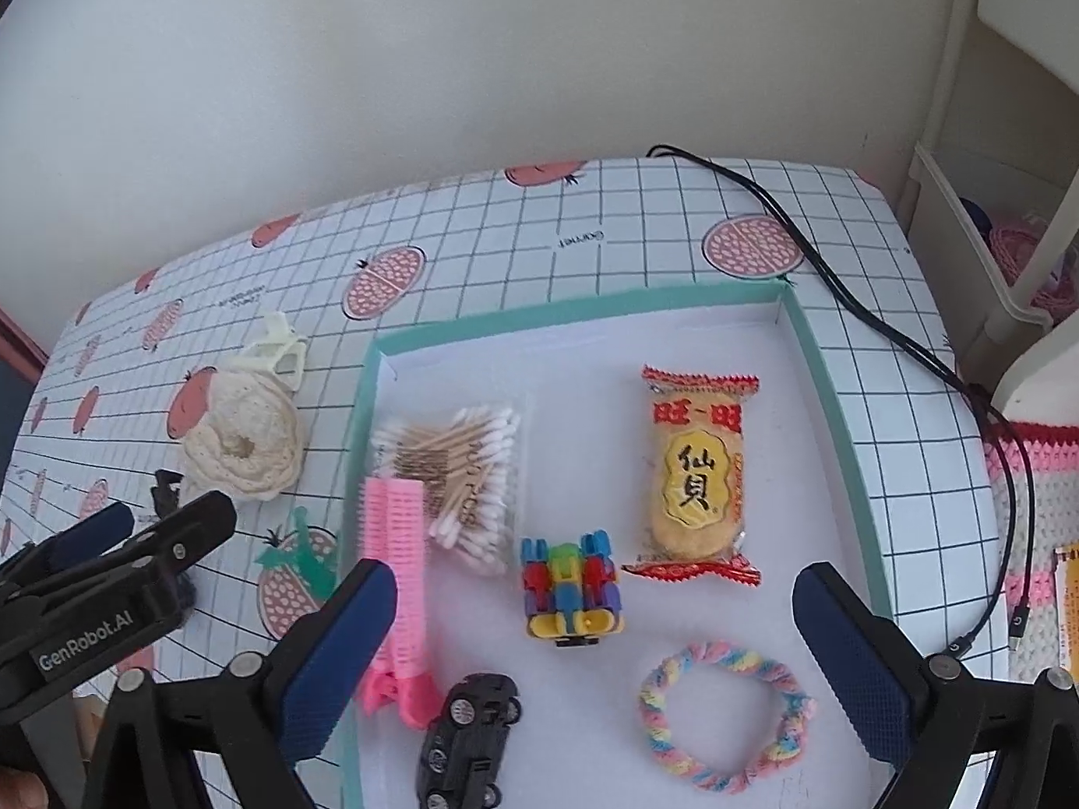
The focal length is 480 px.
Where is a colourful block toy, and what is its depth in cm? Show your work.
Location: (571, 582)
Endpoints: (524, 595), (616, 584)
Apparent size = √((616 − 524)² + (595 − 584)²) = 93 px
True size ≈ 3.5 cm
Distance from the camera = focal length × true size ÷ apparent size = 480 × 3.5 ÷ 93 = 18.1 cm
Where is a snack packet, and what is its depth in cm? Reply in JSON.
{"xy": [696, 413], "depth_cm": 20.2}
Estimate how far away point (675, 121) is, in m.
0.375
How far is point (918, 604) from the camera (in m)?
0.172
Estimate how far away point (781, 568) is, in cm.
19.1
